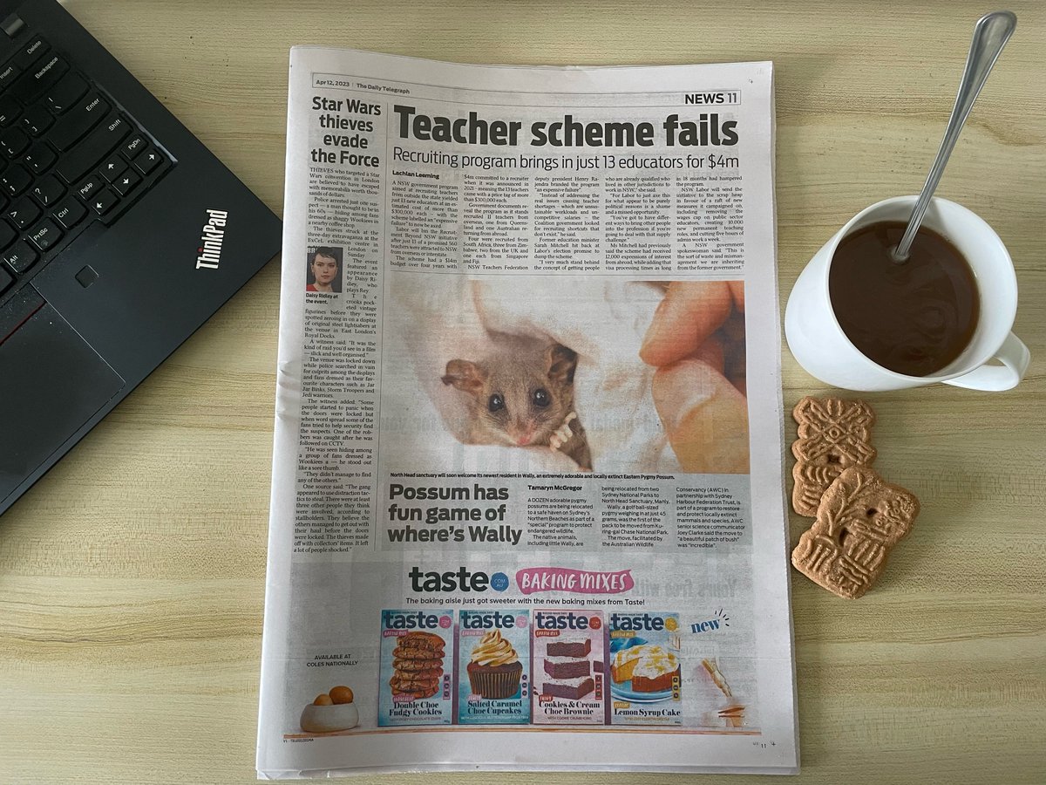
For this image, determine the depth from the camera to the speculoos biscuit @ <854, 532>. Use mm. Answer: 503 mm
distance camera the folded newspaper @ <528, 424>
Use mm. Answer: 521 mm
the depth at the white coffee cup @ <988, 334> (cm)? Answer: 47.6 cm
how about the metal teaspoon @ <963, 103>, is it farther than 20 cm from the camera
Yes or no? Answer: Yes
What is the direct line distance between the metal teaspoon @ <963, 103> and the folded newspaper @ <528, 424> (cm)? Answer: 26.5 cm
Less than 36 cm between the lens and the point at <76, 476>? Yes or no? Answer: No
